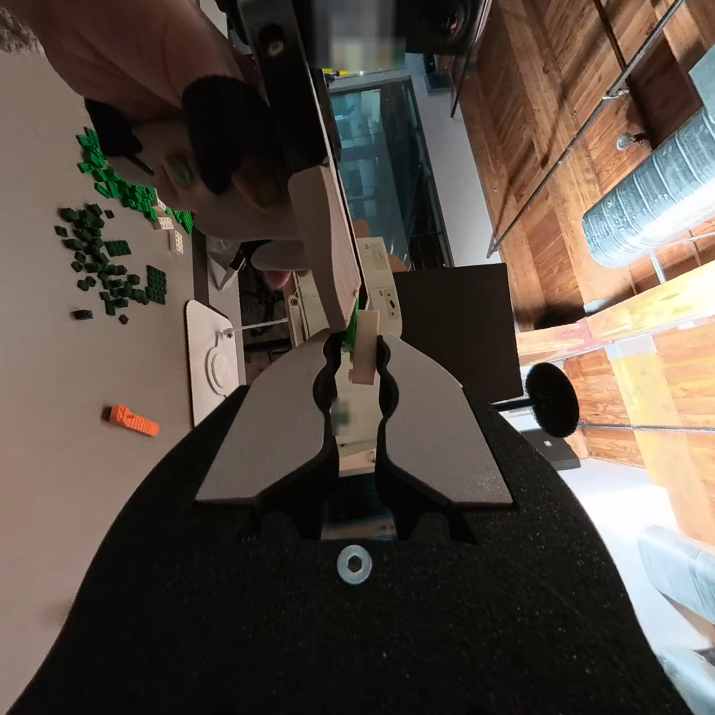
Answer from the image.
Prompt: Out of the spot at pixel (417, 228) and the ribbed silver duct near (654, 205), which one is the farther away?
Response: the spot at pixel (417, 228)

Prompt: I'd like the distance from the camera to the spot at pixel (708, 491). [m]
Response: 2.35 metres

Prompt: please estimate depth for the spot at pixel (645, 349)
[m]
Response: 2.59 metres

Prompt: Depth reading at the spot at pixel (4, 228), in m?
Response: 0.24 metres

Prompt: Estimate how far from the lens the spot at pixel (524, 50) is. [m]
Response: 3.23 metres

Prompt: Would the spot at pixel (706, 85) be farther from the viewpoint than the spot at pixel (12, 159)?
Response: yes

